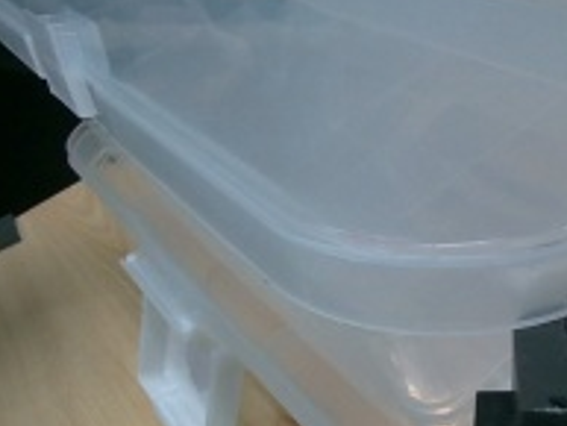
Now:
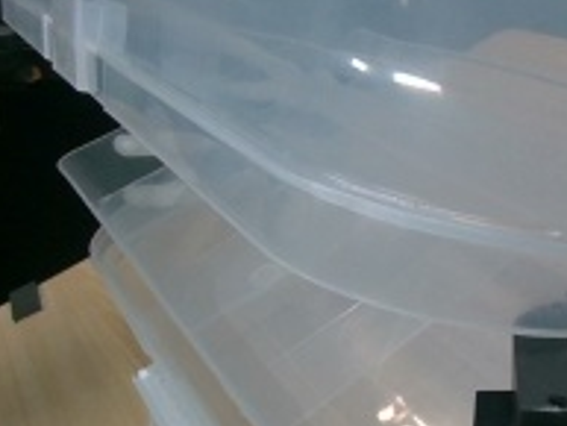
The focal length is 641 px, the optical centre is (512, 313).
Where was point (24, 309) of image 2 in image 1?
[3, 242]
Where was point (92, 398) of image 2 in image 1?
[80, 319]
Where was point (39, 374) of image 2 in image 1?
[23, 301]
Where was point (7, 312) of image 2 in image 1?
out of view
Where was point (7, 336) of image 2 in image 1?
out of view
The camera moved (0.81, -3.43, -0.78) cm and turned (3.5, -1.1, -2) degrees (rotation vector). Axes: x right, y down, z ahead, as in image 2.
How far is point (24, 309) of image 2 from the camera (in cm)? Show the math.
Same point in image 1: (3, 242)
Lens distortion: too large to triangulate
Depth: about 48.1 cm
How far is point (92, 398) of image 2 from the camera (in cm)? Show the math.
Same point in image 1: (80, 319)
Lens distortion: small
Corrected for the turn = (80, 319) rotated by (-3.5, 1.1, 2) degrees = (96, 343)
Shift in y = 343 - 398 = -55 px
Pixels from centre = 343 - 313 = 30 px
Depth = (focal length * move down - pixels from centre * move ahead) / shift = (641 * (-3.43) - 30 * (-0.78)) / (-55) = (-2198.63 - (-23.4)) / (-55) = -2175.23 / (-55) = 39.5 cm
